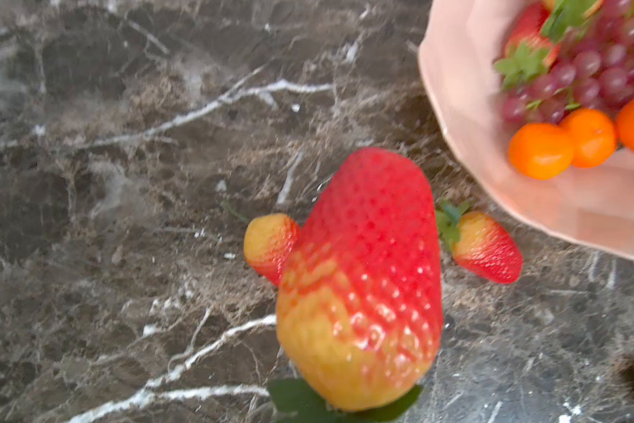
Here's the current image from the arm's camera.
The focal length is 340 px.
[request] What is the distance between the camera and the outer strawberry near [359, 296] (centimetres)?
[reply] 7.3 cm
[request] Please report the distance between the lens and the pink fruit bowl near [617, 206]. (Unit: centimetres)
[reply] 24.9 cm
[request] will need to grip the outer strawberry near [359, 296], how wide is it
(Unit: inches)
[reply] 1.6 in
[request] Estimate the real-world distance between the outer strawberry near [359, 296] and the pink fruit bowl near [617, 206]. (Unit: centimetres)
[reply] 26.6 cm
